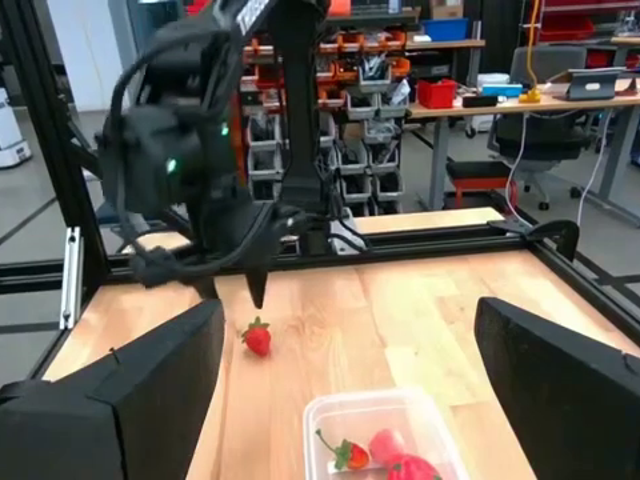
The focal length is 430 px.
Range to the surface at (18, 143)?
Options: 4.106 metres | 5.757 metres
4.106 metres
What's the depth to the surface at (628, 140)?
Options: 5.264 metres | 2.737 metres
2.737 metres
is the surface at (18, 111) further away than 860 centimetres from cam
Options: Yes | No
No
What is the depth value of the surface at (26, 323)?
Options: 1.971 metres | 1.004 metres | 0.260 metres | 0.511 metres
1.971 metres
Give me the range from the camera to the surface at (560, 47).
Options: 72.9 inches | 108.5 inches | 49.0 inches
108.5 inches
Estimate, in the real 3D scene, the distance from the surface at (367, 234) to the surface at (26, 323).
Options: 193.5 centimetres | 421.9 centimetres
193.5 centimetres
